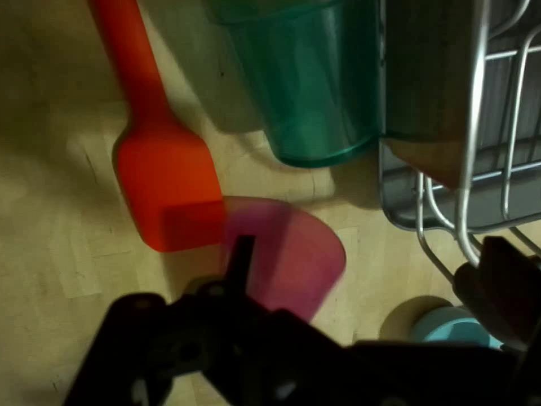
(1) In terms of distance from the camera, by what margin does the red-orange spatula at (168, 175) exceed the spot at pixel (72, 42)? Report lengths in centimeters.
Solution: 3.8 cm
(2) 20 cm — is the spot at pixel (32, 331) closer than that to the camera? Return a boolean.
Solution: False
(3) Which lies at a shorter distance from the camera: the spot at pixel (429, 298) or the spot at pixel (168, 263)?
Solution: The spot at pixel (168, 263)
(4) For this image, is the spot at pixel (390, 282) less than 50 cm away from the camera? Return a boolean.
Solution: True
